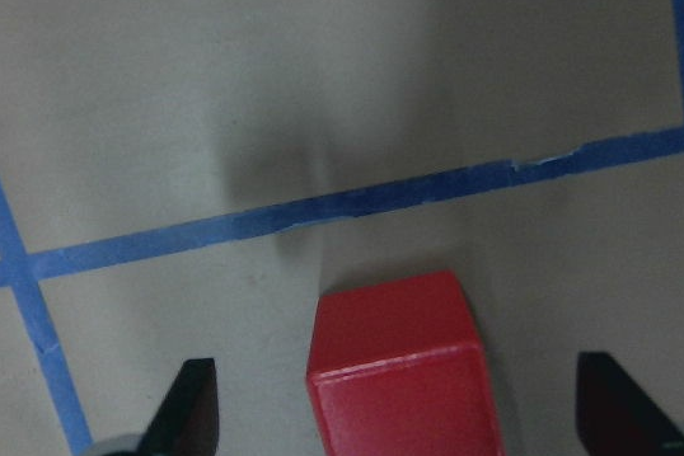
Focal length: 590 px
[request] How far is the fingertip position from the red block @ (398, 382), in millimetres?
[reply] 8 millimetres
